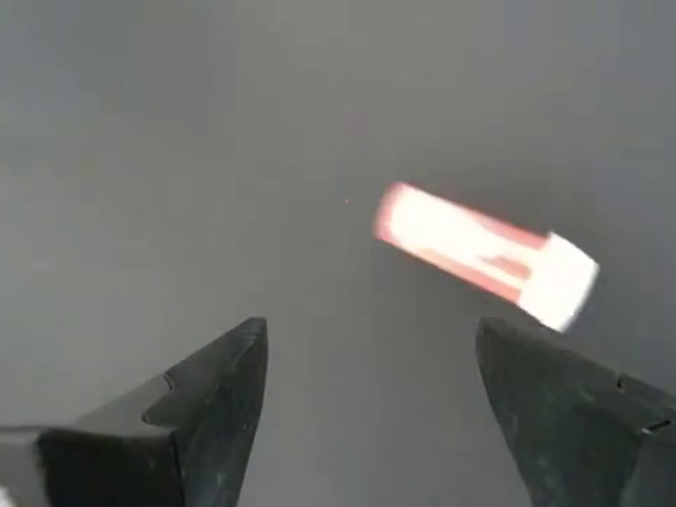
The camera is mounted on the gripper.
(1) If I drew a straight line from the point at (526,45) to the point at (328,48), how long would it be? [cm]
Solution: 7.6
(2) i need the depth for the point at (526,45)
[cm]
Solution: 16.4
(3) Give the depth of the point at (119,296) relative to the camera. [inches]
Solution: 9.5
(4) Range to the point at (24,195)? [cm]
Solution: 25.9
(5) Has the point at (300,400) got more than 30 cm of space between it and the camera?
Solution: no
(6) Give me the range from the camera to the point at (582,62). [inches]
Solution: 6.3
